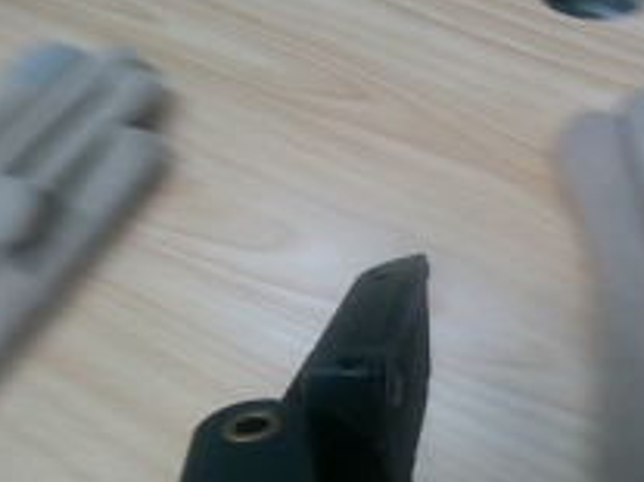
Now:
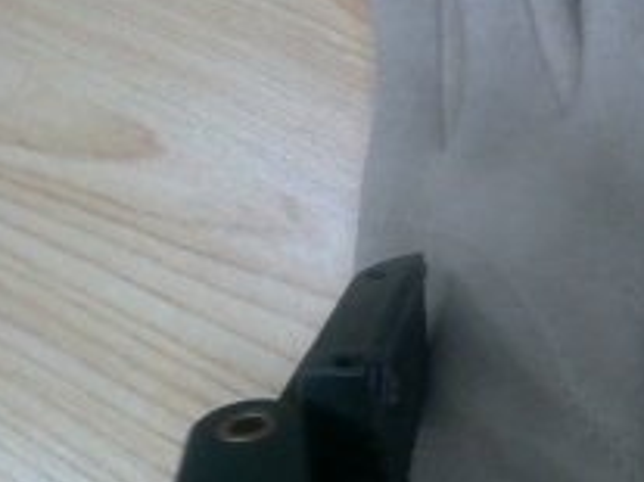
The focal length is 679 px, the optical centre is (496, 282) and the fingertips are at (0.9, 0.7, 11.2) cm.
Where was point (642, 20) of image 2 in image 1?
out of view
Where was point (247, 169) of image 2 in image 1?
[502, 320]
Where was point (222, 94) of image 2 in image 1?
[474, 267]
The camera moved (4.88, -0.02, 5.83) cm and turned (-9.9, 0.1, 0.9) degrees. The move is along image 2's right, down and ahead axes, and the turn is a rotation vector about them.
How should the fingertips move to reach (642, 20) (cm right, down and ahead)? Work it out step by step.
In image 1: out of view, so can't triangulate
Estimated depth ≈ 12.1 cm
Right of the camera = (x - centre x) · depth / focal length = (642 - 496) · 12.1 / 679 = 2.6 cm
Down from the camera = (y - centre y) · depth / focal length = (20 - 282) · 12.1 / 679 = -4.7 cm
Offset = (right, down, depth) - fingertips = (2.6, -4.7, 12.1) - (0.9, 0.7, 11.2) = (1.7, -5.4, 0.9) cm
If I closed now, would that point be between the fingertips? no
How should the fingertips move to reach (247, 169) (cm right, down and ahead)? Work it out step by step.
In image 1: (502, 320)
Lens distortion: small
Without the rotation = (502, 320) rotated by (9.9, -0.1, -0.9) degrees = (501, 202)
Shift in x = 501 - 247 = 254 px
Pixels from centre = 501 - 496 = 5 px
Depth = (focal length · move right - pixels from centre · move ahead) / shift = (679 · 4.88 - 5 · 5.83) / 254 = (3313.52 - 29.15) / 254 = 3284.37 / 254 = 12.9 cm
Right of the camera = (x - centre x) · depth / focal length = (247 - 496) · 12.9 / 679 = -4.7 cm
Down from the camera = (y - centre y) · depth / focal length = (169 - 282) · 12.9 / 679 = -2.1 cm
Offset = (right, down, depth) - fingertips = (-4.7, -2.1, 12.9) - (0.9, 0.7, 11.2) = (-5.6, -2.8, 1.7) cm
If I closed now, would that point be between the fingertips? no
